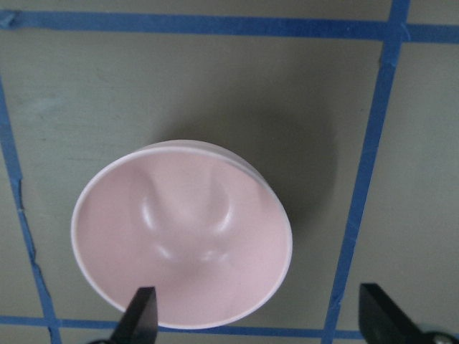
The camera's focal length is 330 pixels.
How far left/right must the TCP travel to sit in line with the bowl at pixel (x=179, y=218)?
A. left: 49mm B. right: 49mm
A
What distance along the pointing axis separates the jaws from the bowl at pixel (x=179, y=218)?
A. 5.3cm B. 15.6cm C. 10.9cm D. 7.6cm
D
